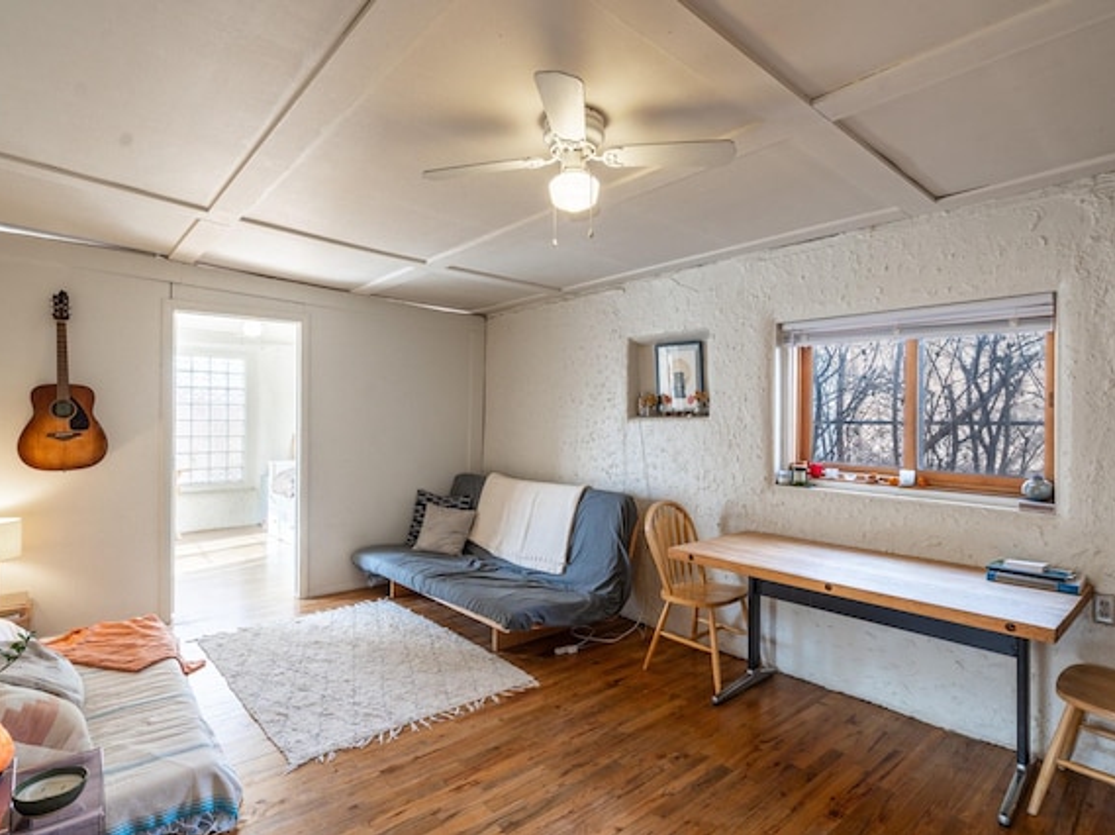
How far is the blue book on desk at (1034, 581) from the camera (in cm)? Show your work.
Endpoints: (986, 569), (1084, 585)
Actual size ≈ 37.2 cm
Size in pixels = √((1084 - 986)² + (585 - 569)²) = 99 px
Focal length ≈ 570 px
Distance from the camera = focal length · actual size / size in pixels = 570 · 37.2 / 99 = 214.2 cm
